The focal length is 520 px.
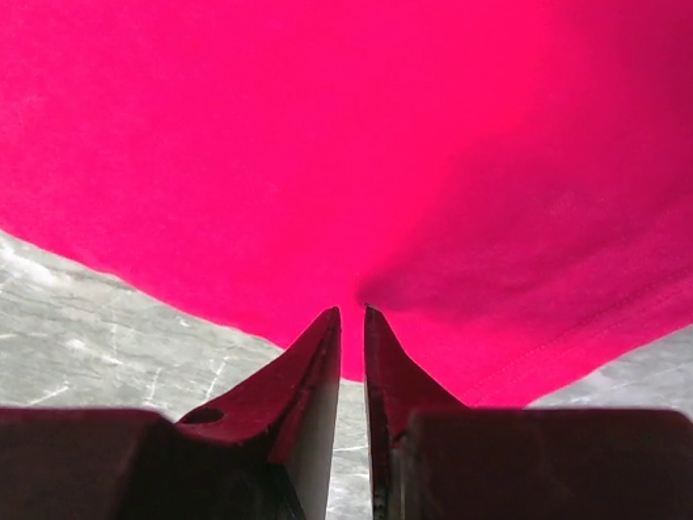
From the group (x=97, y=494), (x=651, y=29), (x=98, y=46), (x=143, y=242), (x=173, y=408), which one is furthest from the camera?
(x=173, y=408)

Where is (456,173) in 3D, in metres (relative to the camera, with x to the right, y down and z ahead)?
(0.026, -0.021, 0.122)

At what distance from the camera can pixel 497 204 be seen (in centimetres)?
12.6

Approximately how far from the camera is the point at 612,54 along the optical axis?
0.096m

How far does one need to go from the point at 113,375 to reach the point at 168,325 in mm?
57

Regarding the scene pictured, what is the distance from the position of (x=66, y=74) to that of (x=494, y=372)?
0.153 m

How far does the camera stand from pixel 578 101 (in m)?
0.104

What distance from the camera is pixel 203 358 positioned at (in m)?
0.205

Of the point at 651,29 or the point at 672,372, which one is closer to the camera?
the point at 651,29

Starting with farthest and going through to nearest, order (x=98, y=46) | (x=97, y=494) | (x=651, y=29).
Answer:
(x=98, y=46) → (x=651, y=29) → (x=97, y=494)

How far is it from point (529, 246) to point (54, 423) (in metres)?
0.121

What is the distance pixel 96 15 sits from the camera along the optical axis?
0.358 feet

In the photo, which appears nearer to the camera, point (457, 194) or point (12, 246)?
point (457, 194)

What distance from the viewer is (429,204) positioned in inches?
5.13

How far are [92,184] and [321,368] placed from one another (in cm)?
8.6

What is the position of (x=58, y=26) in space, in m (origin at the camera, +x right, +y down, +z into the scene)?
(-0.062, -0.050, 0.112)

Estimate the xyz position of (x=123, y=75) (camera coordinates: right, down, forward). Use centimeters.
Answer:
(-5.0, -4.2, 11.7)

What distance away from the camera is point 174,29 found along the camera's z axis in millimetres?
108

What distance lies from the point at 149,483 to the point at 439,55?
0.092 metres

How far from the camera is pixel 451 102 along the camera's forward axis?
0.359 feet

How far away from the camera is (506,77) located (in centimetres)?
10.3

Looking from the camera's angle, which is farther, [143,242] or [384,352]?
[143,242]

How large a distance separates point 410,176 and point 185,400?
0.162m
